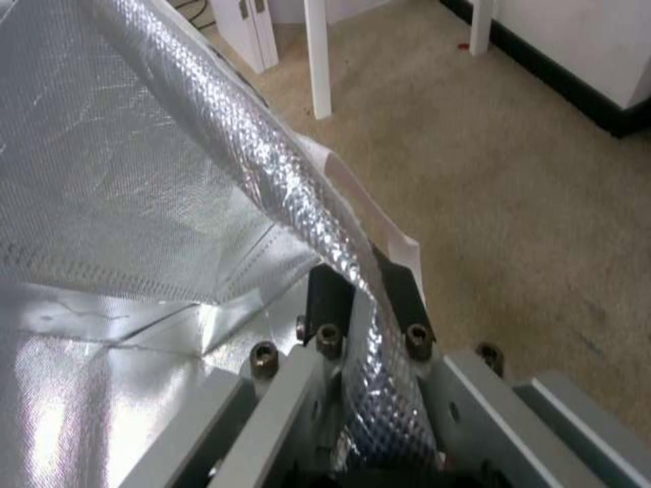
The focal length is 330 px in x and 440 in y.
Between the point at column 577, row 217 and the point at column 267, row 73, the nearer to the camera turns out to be the point at column 577, row 217.
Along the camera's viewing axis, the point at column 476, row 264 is 64.4 cm out.
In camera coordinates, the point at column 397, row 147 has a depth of 86.4 cm.
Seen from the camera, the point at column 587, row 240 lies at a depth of 63.7 cm.
